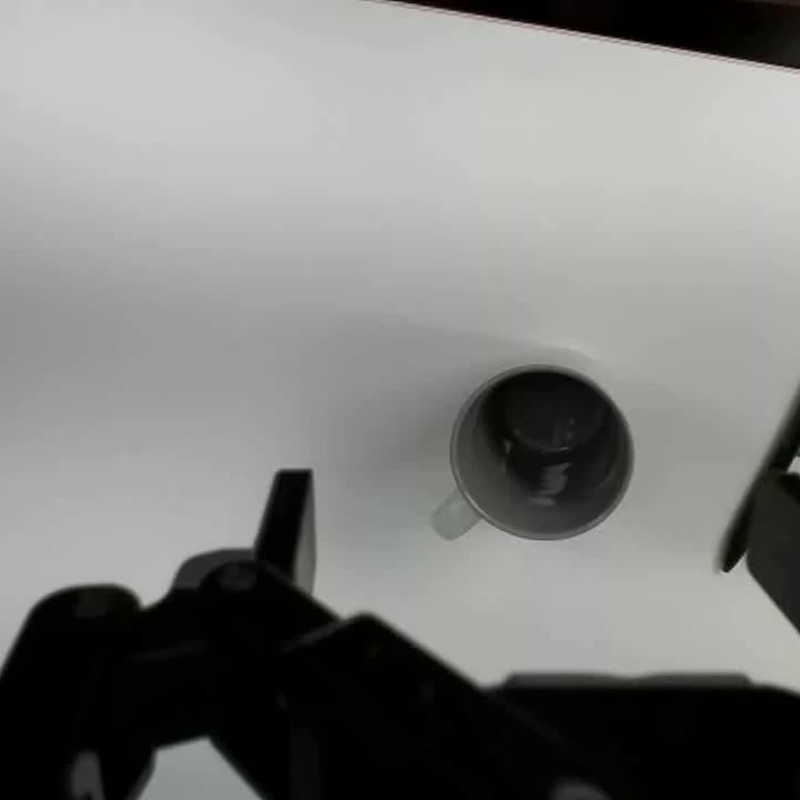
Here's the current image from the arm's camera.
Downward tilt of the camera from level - 74°
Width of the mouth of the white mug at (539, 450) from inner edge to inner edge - 3.1 inches
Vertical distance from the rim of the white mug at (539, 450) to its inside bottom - 4.8 inches
